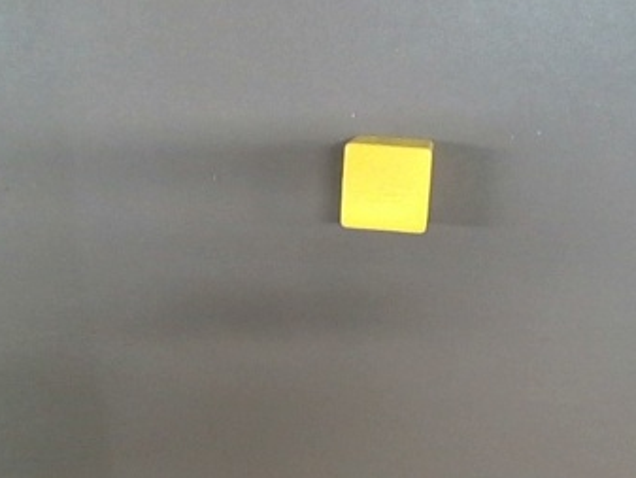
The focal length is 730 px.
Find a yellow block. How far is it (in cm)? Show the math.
Location: (387, 172)
Edge pixels: (382, 229), (390, 138)
Apparent size = √((390 − 382)² + (229 − 138)²) = 91 px
Physical size ≈ 5.2 cm
Depth = focal length × physical size / apparent size = 730 × 5.2 / 91 = 41.7 cm
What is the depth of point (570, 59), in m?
0.43
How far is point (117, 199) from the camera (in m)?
0.49
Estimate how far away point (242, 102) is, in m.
0.46
